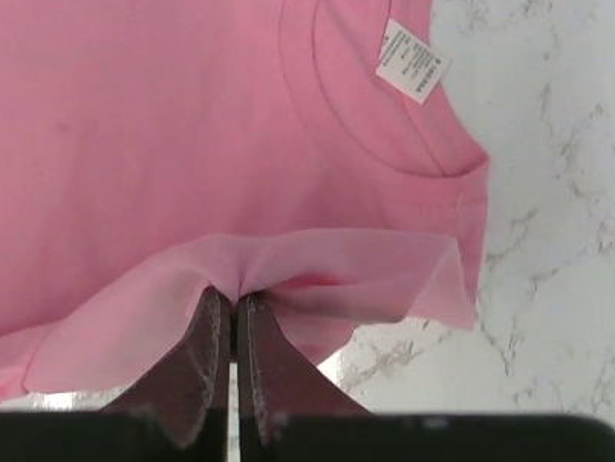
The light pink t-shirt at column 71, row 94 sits 33.7 cm from the camera.
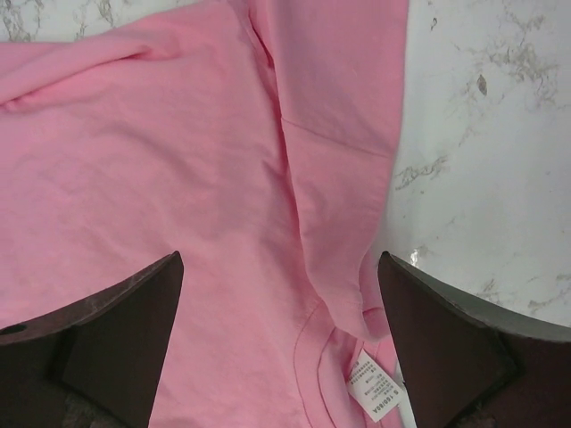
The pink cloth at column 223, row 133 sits 28.0 cm from the camera.
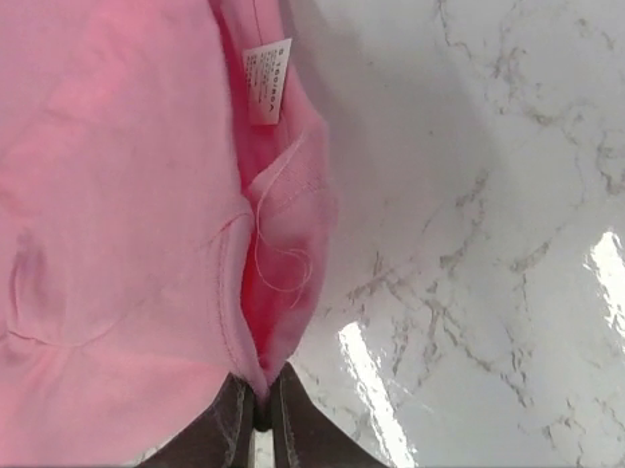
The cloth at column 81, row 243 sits 29.3 cm from the camera.
